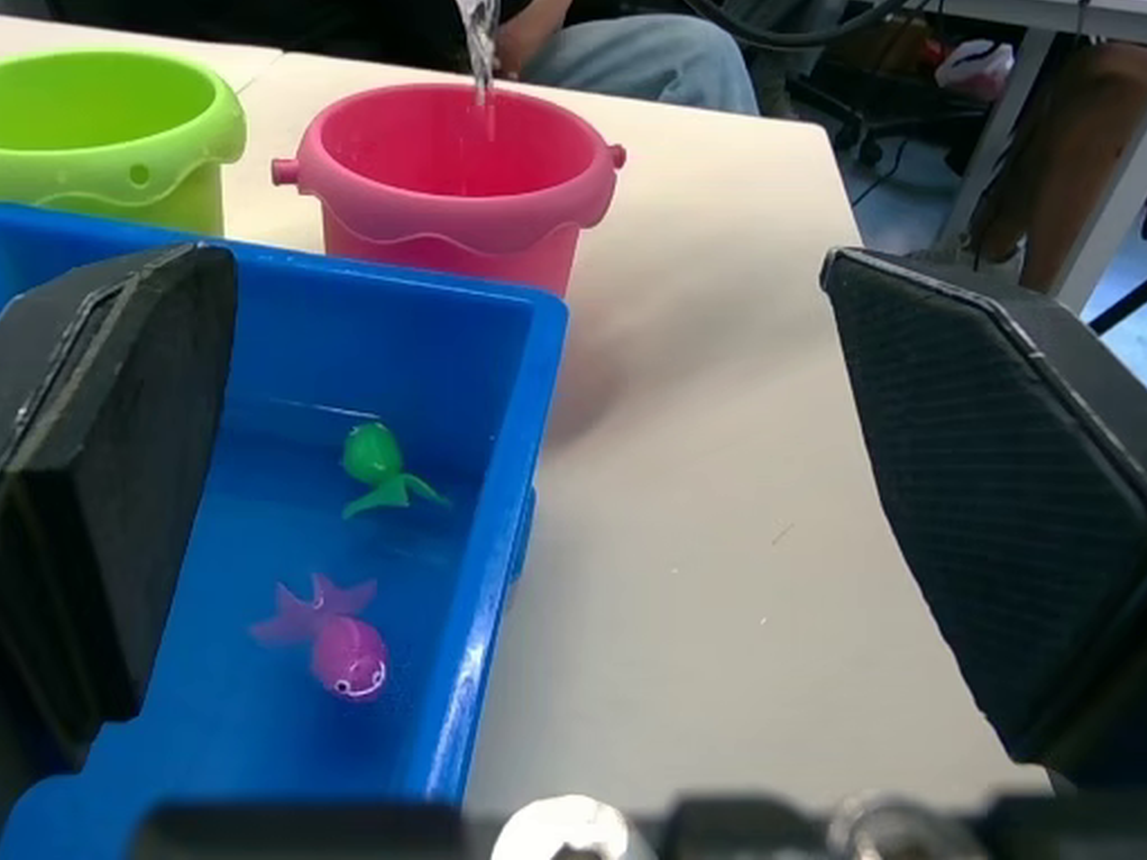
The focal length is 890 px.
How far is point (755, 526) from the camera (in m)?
0.297
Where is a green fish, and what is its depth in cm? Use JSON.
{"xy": [373, 461], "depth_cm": 27.5}
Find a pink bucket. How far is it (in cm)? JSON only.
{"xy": [463, 209], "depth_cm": 29.0}
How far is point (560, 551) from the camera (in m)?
0.278
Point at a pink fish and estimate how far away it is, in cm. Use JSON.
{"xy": [346, 647], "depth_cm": 22.0}
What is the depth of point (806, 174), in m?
0.556
